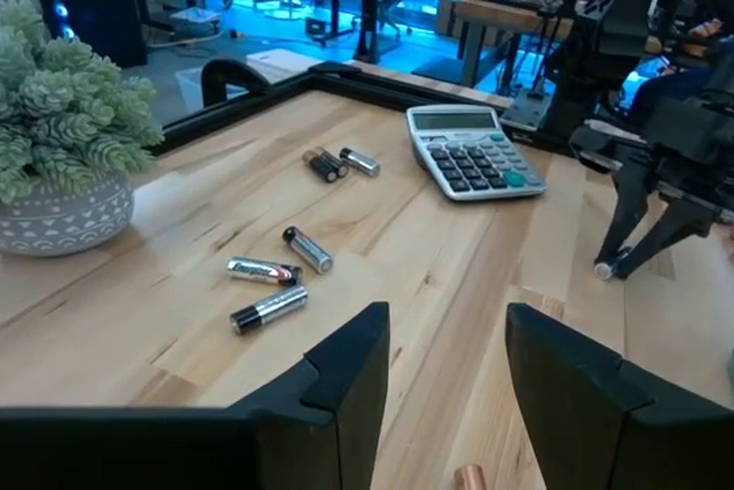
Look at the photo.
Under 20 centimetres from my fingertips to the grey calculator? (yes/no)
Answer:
no
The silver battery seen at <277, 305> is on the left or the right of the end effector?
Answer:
left
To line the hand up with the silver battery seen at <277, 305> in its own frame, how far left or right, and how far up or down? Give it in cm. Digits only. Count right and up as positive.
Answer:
[-9.6, -7.4]
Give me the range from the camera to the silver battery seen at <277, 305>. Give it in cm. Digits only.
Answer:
28.2
